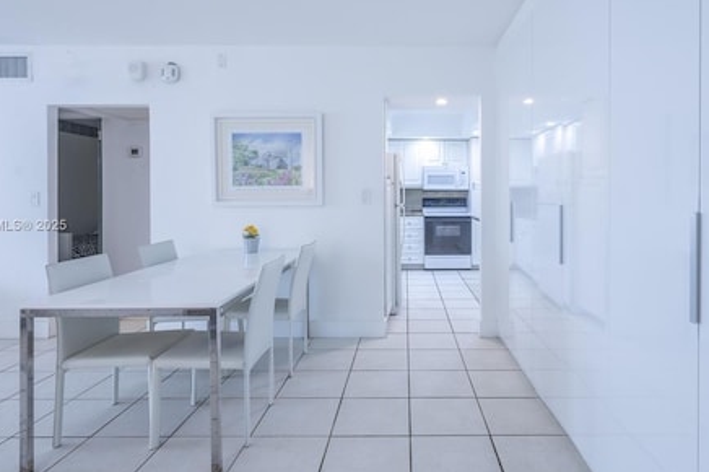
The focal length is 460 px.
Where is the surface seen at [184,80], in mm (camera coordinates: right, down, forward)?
(-1463, -1354, 4059)

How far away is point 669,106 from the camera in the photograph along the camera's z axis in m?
1.27

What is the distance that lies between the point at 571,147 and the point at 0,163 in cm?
467

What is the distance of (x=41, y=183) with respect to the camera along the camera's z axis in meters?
4.23

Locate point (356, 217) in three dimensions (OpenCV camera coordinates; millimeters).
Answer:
(33, -168, 4037)

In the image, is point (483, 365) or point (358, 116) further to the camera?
point (358, 116)

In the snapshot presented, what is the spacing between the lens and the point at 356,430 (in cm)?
240

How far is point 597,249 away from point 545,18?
139cm

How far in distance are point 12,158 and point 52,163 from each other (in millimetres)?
330

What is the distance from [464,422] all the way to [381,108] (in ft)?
8.61

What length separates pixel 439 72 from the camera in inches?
154

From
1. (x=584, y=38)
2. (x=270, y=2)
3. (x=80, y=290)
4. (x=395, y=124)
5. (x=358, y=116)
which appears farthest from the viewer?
(x=395, y=124)

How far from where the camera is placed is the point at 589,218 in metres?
1.88

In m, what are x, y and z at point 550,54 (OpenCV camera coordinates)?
(1.03, -0.95, 2.34)

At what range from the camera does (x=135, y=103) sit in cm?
410

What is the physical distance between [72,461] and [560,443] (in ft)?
7.53

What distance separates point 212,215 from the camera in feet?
13.5

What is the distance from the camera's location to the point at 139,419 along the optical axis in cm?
265

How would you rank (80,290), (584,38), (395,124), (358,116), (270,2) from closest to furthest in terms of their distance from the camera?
(584,38)
(80,290)
(270,2)
(358,116)
(395,124)

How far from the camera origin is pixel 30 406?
2.09 metres

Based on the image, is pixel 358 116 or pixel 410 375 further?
pixel 358 116

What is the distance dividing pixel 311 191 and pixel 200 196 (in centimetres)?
98

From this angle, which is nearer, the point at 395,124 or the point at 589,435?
the point at 589,435
